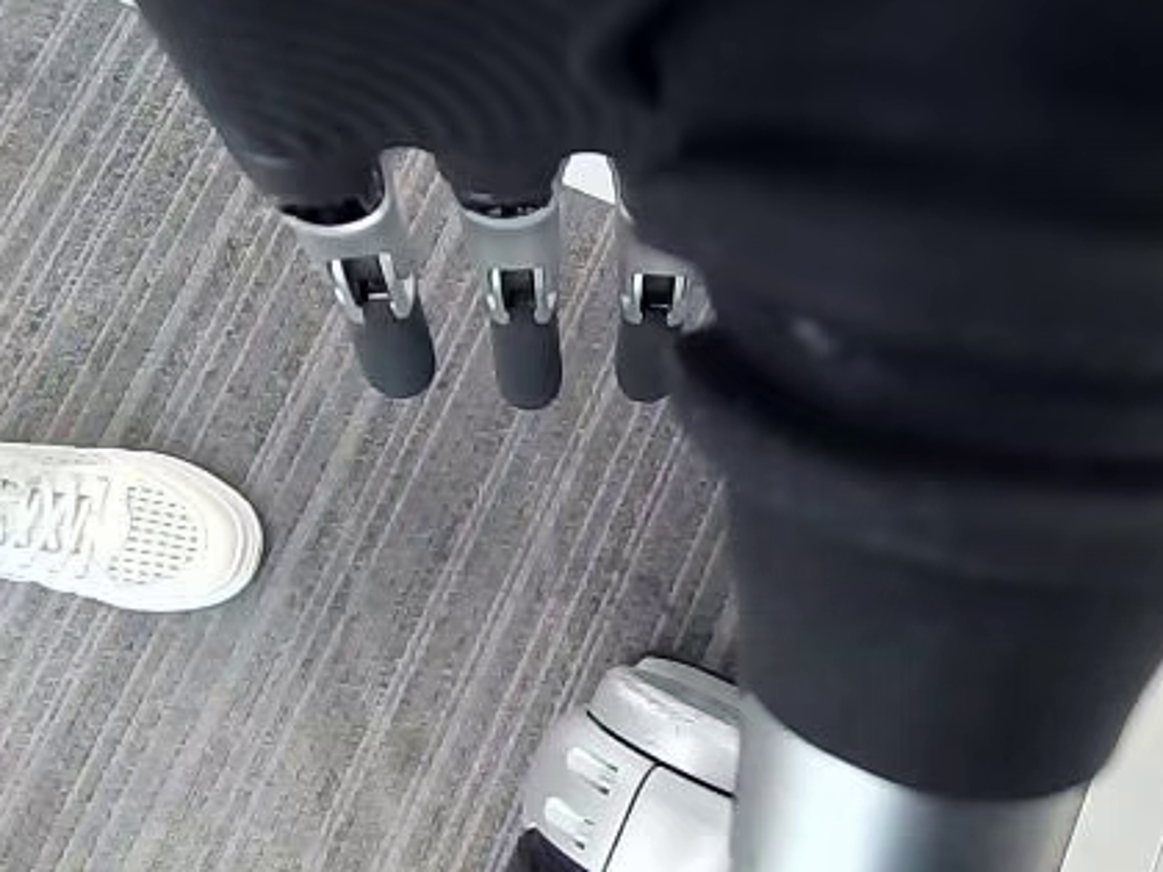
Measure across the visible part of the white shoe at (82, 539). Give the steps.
Physical size ≈ 9.3 cm
Edge pixels: (72, 592), (100, 451)
Apparent size = sqrt((100 - 72)^2 + (592 - 451)^2) = 144 px
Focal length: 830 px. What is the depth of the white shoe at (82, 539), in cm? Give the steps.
Depth = focal length * physical size / apparent size = 830 * 9.3 / 144 = 53.6 cm
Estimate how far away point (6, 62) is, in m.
0.638
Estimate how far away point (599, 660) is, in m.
0.585
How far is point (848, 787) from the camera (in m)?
0.085
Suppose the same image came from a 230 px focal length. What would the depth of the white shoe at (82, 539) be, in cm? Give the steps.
Depth = focal length * physical size / apparent size = 230 * 9.3 / 144 = 14.9 cm
